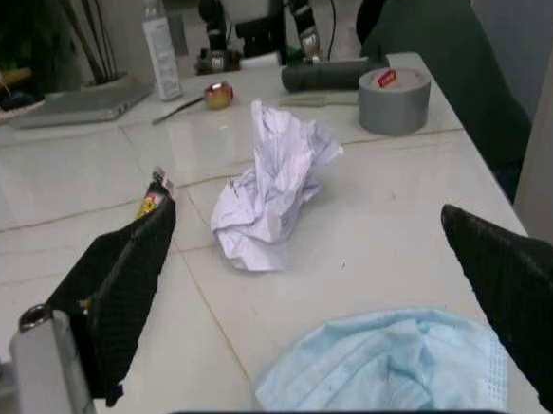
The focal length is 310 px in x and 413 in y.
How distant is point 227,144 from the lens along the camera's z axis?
20.06 inches

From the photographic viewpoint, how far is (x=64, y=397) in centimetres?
6.2

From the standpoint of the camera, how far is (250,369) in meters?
0.223

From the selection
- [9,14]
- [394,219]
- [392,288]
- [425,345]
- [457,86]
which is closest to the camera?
[425,345]

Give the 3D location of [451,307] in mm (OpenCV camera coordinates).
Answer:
(133, 57, 233)

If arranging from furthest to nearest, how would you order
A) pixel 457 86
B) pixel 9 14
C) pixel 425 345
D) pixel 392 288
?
pixel 9 14
pixel 457 86
pixel 392 288
pixel 425 345

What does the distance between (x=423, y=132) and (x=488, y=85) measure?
0.587m

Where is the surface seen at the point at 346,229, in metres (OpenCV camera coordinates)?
(0.072, 0.018, 0.315)

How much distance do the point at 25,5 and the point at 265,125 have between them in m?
2.975

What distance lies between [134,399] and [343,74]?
529mm

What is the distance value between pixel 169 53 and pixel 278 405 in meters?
0.669

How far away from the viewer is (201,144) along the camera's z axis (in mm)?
526

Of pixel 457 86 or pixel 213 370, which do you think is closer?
pixel 213 370

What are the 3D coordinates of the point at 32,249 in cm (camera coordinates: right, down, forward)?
(-30.0, 3.9, 37.3)

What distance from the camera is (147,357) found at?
24.0 centimetres

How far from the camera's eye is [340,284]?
266 millimetres

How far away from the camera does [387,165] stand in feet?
1.284

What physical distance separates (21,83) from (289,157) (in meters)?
2.024

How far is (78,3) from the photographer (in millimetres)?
2464

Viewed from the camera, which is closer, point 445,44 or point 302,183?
point 302,183

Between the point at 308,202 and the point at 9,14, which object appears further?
the point at 9,14

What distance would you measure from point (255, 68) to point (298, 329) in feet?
2.579

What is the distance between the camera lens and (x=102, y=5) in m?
2.597
